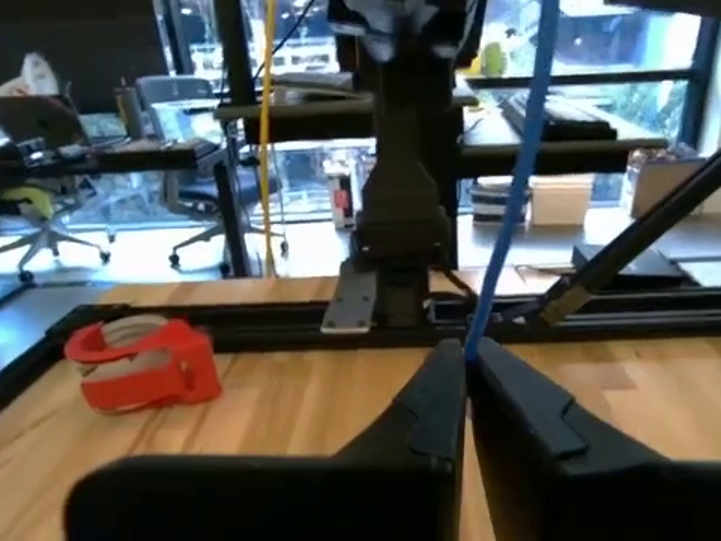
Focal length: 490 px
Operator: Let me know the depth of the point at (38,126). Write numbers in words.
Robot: Seventy-nine inches
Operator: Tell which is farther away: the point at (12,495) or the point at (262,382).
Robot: The point at (262,382)
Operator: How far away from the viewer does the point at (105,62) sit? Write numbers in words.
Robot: One hundred twenty-two inches
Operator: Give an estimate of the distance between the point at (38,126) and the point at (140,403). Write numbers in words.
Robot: Seventy-nine inches
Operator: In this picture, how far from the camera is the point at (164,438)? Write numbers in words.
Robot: Sixteen inches
